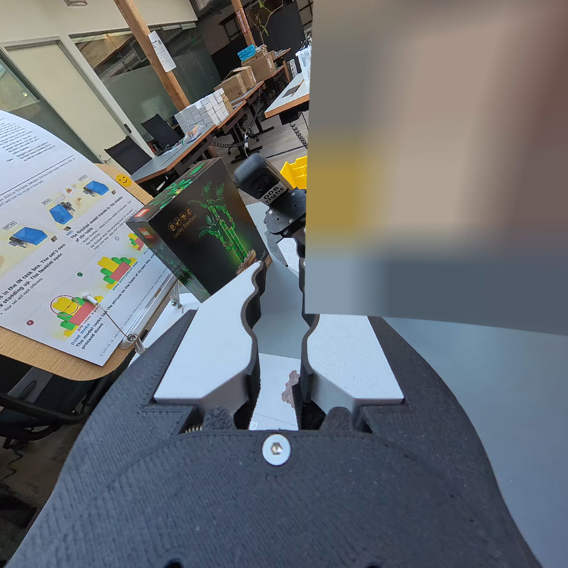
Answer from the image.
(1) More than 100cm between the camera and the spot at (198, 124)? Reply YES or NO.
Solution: YES
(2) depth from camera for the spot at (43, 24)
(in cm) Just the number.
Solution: 340.2
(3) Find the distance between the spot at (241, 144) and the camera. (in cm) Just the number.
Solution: 368.4
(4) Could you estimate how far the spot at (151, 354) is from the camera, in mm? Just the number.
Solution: 76
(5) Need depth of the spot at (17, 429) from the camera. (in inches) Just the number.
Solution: 36.6
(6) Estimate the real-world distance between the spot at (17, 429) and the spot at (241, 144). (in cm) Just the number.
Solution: 389.6
